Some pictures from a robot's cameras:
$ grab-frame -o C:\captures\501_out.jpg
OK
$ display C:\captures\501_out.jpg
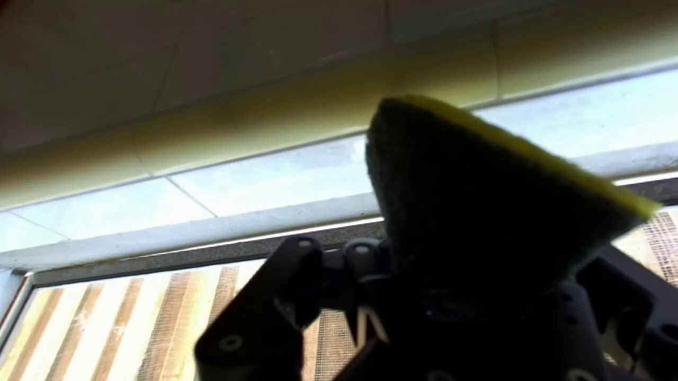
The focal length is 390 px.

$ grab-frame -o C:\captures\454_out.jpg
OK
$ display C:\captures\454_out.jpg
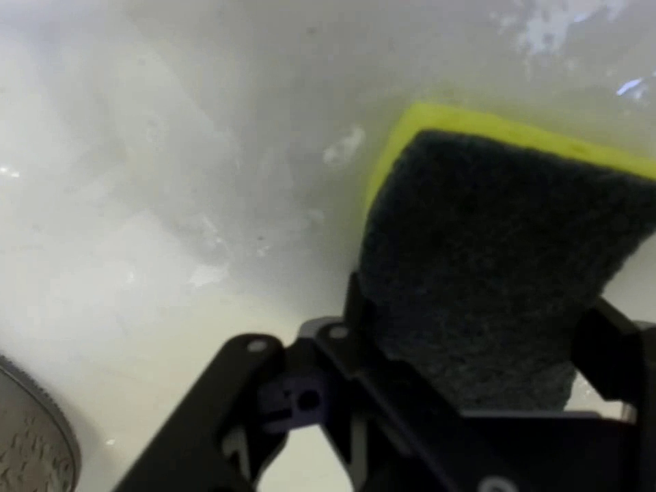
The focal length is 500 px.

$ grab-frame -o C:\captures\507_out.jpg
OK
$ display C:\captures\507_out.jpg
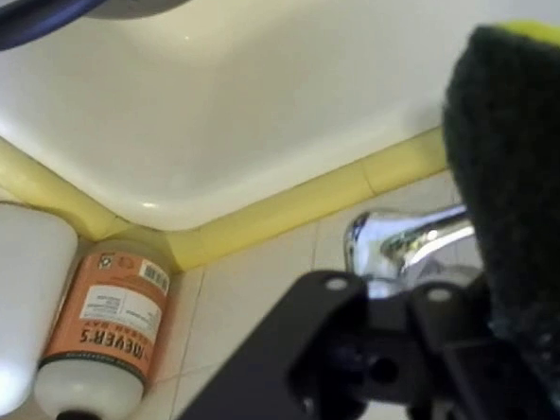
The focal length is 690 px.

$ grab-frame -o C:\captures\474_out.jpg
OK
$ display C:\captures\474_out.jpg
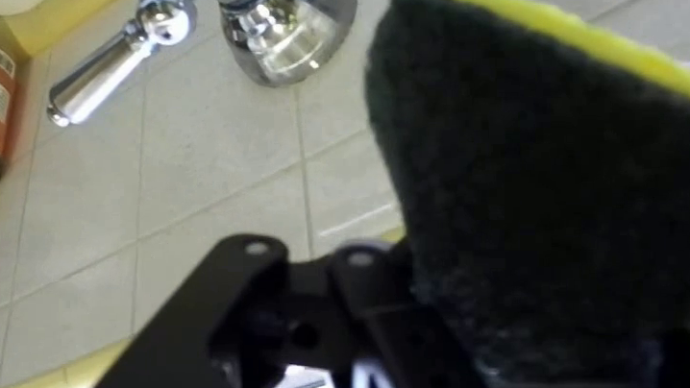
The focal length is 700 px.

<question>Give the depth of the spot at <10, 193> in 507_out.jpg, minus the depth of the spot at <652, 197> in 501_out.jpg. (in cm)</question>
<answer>28.3 centimetres</answer>
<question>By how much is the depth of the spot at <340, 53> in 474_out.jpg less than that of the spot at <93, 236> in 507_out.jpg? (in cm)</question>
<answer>21.9 centimetres</answer>
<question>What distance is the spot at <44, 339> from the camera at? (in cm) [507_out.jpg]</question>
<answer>48.7 centimetres</answer>
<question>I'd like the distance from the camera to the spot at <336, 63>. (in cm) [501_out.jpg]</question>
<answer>14.8 centimetres</answer>
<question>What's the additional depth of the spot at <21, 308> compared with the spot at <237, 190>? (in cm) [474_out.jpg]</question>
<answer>6.8 centimetres</answer>
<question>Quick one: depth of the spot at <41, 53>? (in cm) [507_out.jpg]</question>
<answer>50.9 centimetres</answer>
